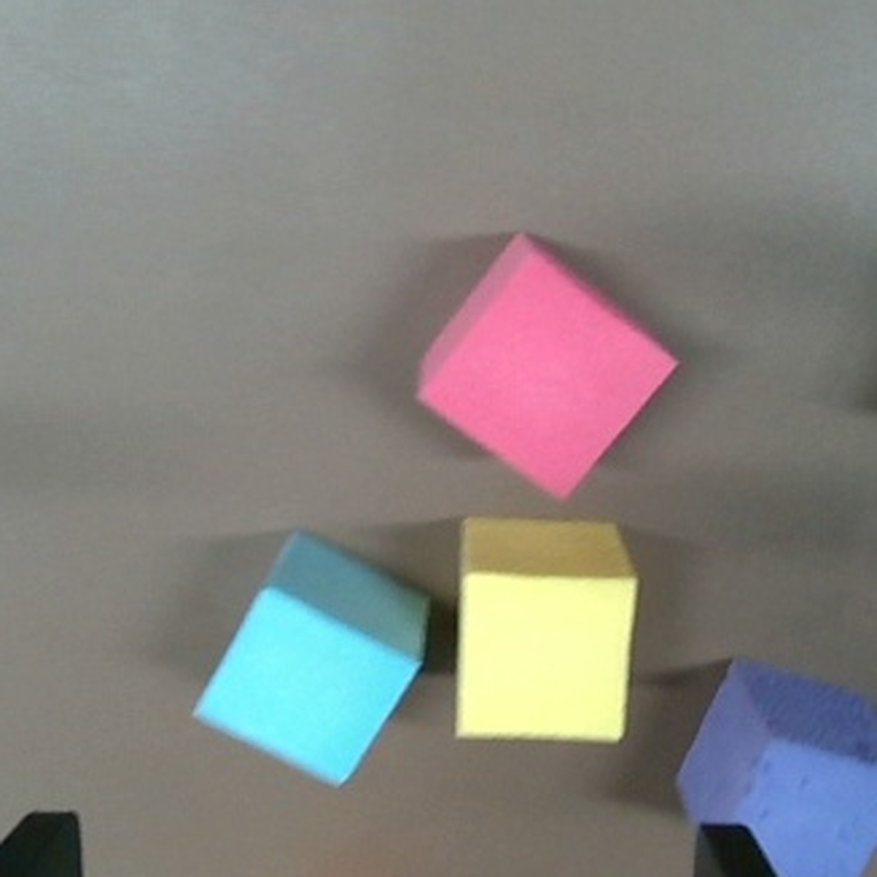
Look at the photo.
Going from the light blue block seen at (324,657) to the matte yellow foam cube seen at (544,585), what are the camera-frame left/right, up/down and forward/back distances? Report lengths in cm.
right: 8, up: 3 and back: 1
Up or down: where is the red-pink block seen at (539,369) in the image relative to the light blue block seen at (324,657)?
up
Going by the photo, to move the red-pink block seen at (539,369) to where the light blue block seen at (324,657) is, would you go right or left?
left
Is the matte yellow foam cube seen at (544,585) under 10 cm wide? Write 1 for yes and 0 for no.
1
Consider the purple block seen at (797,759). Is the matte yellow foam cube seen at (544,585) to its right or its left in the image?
left
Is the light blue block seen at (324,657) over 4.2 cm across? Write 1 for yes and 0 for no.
1
